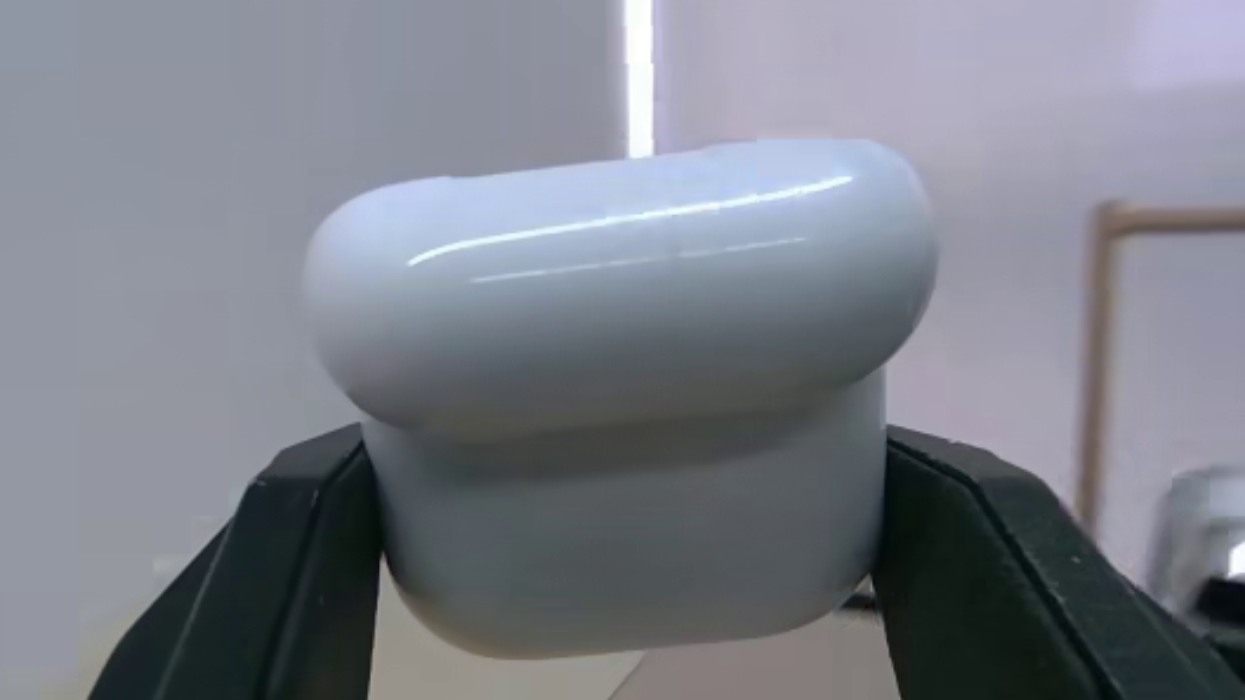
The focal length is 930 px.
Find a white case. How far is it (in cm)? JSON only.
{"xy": [621, 392], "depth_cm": 7.6}
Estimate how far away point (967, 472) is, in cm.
7.8
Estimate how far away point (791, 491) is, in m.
0.084
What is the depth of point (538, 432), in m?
0.081
